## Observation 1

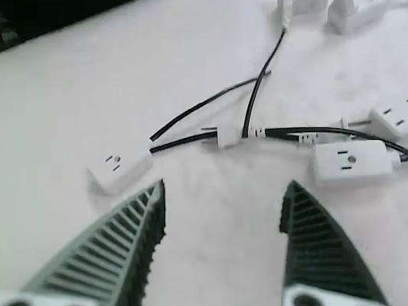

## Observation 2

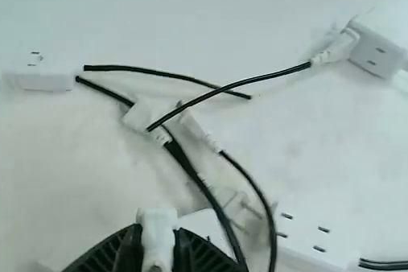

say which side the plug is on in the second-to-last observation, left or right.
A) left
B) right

B

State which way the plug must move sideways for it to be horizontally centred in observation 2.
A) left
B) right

B

